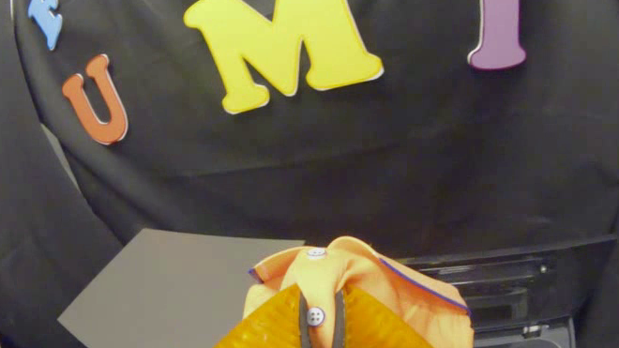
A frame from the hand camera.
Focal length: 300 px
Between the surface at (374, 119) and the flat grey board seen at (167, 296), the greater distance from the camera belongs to the surface at (374, 119).
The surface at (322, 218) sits 73.7 centimetres from the camera.
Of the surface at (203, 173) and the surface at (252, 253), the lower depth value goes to the surface at (252, 253).
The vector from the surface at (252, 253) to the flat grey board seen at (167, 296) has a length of 13.9 centimetres.
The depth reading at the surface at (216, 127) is 64.2 centimetres.
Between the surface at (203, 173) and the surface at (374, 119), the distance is 44.6 centimetres.
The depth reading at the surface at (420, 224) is 69.2 centimetres.
